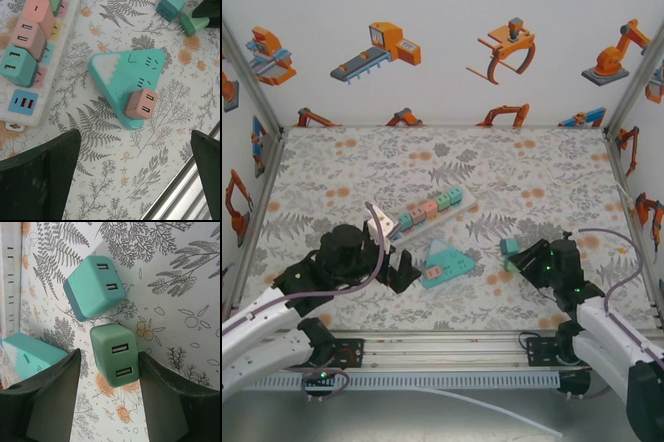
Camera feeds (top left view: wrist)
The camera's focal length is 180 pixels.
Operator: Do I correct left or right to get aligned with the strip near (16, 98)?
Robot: left
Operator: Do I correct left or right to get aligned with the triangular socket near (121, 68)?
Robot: left
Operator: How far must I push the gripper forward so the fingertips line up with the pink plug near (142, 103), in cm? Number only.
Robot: 8.1
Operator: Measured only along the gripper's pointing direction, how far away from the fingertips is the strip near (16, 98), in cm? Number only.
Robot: 9.6
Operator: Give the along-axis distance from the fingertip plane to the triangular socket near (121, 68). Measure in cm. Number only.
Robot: 15.4
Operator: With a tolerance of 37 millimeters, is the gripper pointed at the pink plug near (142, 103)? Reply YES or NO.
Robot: NO
